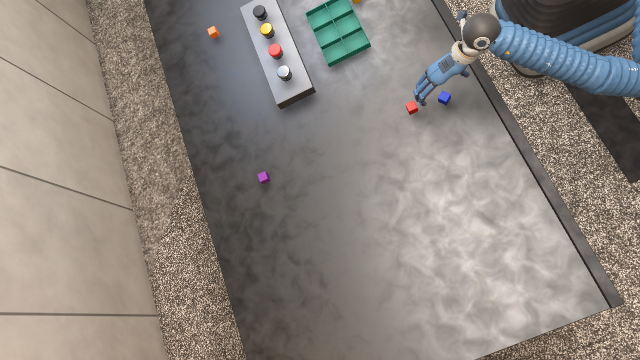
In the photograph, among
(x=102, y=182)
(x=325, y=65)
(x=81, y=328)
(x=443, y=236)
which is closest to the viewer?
(x=443, y=236)

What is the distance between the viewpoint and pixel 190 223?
2.516 m

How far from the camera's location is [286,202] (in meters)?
1.467

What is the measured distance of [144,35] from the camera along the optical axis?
2968mm

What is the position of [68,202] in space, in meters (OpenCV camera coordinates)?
(-1.140, 0.102, 2.164)

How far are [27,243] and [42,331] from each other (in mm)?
346

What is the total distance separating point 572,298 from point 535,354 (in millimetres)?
870

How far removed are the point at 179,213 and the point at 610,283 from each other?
2.017 metres

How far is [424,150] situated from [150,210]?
174.9 cm

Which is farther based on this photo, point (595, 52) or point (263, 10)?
point (595, 52)

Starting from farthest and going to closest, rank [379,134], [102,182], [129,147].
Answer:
[129,147] > [102,182] > [379,134]

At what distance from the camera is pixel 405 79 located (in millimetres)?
1467

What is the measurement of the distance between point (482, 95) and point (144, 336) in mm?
1849

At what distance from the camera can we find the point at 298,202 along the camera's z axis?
4.775 ft

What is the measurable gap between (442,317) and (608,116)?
1.393 metres

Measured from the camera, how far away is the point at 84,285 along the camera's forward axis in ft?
6.660

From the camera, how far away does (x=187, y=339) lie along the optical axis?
2.345 meters

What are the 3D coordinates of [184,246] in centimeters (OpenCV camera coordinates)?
(-70.6, 34.7, 248.9)

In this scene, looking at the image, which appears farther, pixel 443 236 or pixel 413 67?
pixel 413 67

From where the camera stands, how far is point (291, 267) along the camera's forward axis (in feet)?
4.612

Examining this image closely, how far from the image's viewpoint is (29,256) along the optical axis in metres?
1.822

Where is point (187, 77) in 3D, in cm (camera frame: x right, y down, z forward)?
(-47.3, -36.6, 170.5)

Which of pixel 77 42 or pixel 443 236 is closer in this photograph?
pixel 443 236
